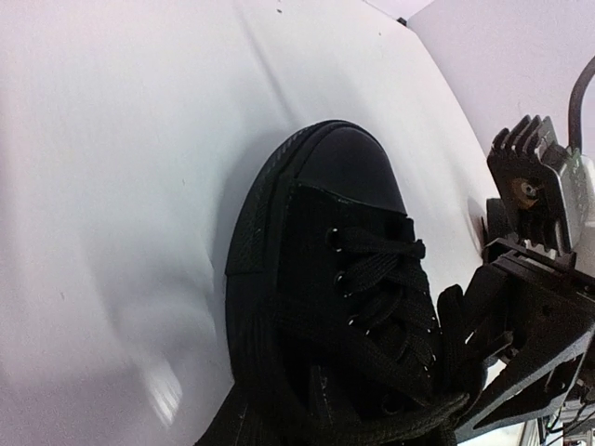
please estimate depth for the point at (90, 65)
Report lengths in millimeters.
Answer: 111 mm
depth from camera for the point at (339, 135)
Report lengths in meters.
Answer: 0.153 m
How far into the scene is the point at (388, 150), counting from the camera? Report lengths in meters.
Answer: 0.249 m
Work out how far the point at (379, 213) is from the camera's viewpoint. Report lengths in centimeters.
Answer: 13.0 cm
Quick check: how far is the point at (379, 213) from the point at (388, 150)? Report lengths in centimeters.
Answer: 13.7 cm
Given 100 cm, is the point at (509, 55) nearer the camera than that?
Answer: yes
